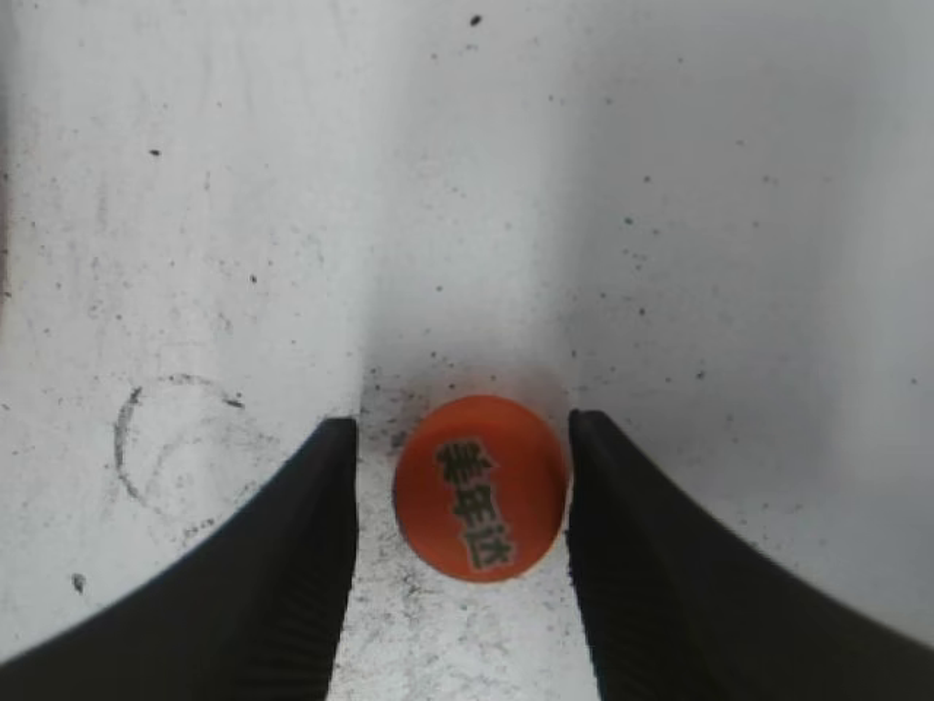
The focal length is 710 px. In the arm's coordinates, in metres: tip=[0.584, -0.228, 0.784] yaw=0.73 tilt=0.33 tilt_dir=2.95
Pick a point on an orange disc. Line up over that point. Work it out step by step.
Orange disc: pixel (482, 473)
Where the gripper would land: (463, 474)
Gap right in the image ≈ 0.004 m
Gap up in the image ≈ 0.002 m
Image right, in the arm's axes = (cos(yaw), sin(yaw)) = (cos(0.73), sin(0.73)) = (0.745, 0.667)
Image up, in the arm's axes = (-sin(yaw), cos(yaw)) = (-0.667, 0.745)
Move = gap right * image right + gap up * image up = 0.004 * (0.745, 0.667) + 0.002 * (-0.667, 0.745) = (0.002, 0.004) m
New position = tip + move = (0.584, -0.228) + (0.002, 0.004) = (0.586, -0.224) m
Length of the move = sqrt(0.002^2 + 0.004^2) = 0.004 m
Lined up to begin with (within 0.02 m)? 0.004 < 0.02, so yes
